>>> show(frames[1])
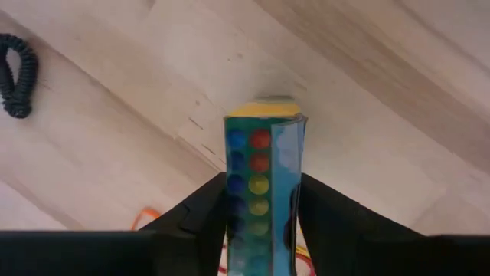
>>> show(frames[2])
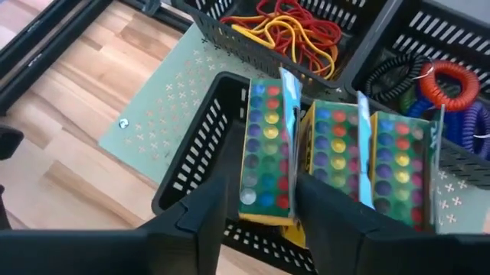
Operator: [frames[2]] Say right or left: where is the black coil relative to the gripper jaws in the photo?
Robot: right
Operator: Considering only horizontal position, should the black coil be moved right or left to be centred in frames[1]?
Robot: right
